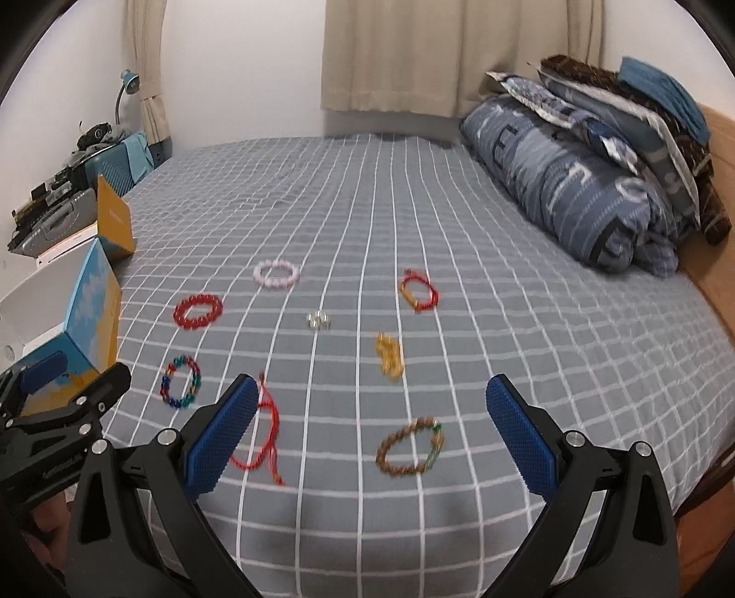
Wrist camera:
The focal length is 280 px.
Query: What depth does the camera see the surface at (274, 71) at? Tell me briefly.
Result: The surface at (274, 71) has a depth from the camera of 85.1cm.
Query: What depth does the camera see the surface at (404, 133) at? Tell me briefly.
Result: The surface at (404, 133) has a depth from the camera of 106.6cm.
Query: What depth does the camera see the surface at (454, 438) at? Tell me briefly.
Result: The surface at (454, 438) has a depth from the camera of 23.8cm.
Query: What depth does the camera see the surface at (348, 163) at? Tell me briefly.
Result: The surface at (348, 163) has a depth from the camera of 88.2cm.
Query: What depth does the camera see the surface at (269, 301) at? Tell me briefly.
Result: The surface at (269, 301) has a depth from the camera of 36.9cm.
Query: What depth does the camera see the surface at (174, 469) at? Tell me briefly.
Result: The surface at (174, 469) has a depth from the camera of 4.9cm.
